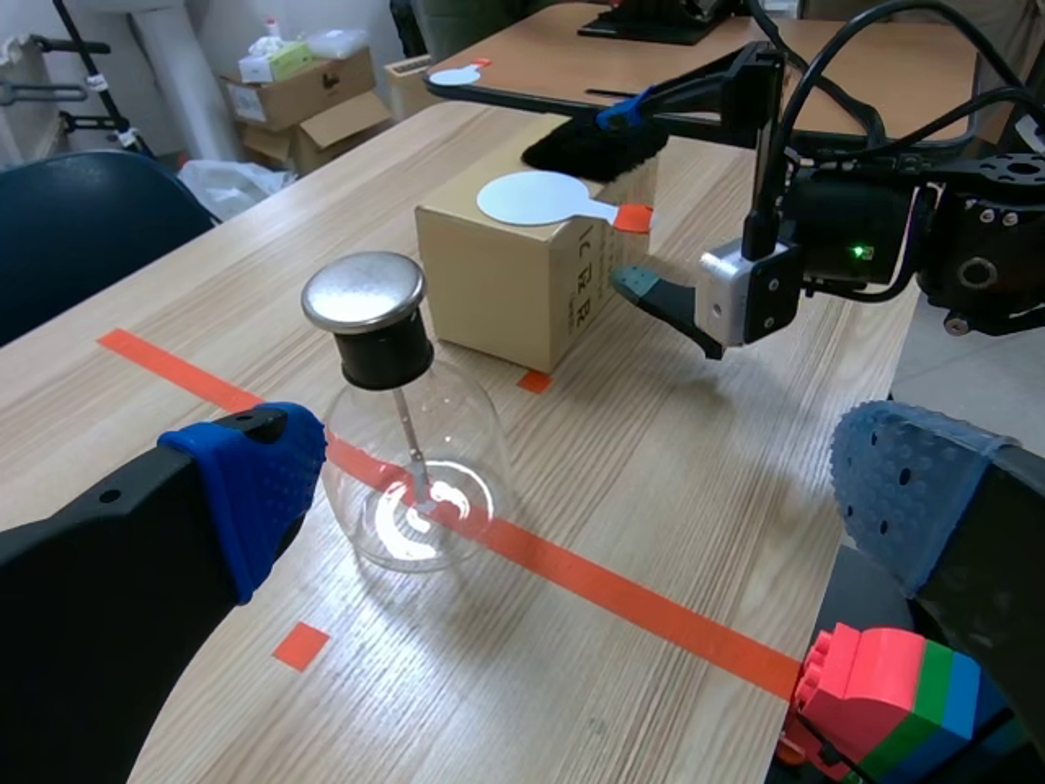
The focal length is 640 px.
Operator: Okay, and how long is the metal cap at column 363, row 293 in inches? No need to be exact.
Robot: around 2 in
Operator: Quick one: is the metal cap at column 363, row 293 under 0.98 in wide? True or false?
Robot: false
